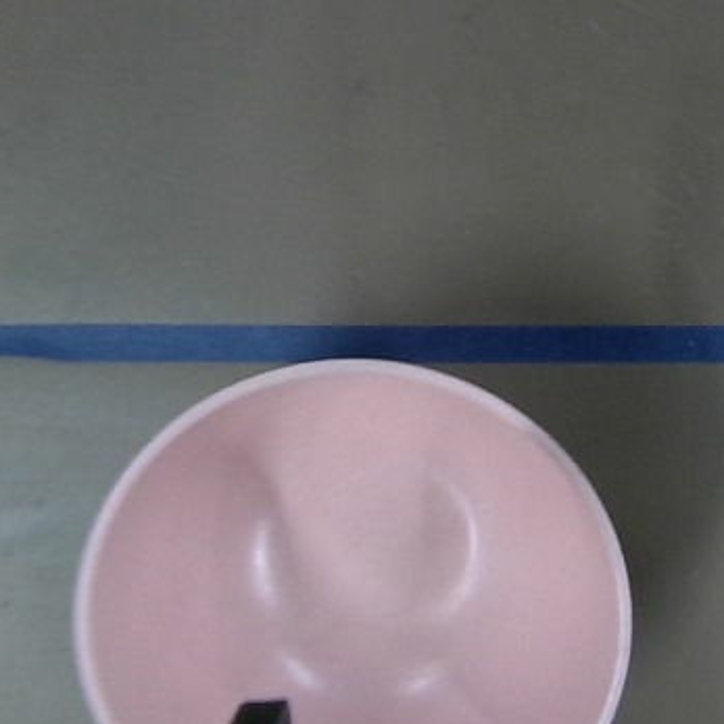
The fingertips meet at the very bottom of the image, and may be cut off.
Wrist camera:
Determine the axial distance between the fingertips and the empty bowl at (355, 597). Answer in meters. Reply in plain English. Looks like 0.098 metres.
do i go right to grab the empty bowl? Nope.
